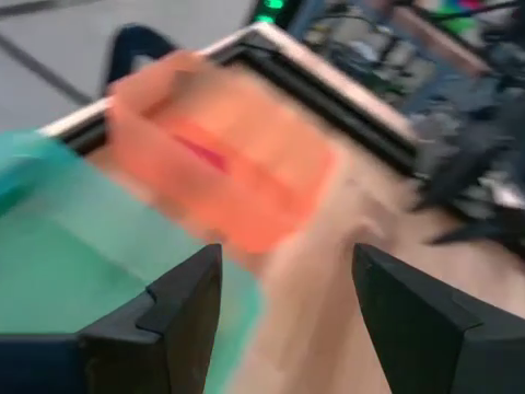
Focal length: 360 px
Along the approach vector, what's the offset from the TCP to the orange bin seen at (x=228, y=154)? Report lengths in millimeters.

278 mm

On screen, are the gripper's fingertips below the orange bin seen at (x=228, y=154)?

yes

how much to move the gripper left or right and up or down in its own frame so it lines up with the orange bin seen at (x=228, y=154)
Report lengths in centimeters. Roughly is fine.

left 5 cm, then down 3 cm

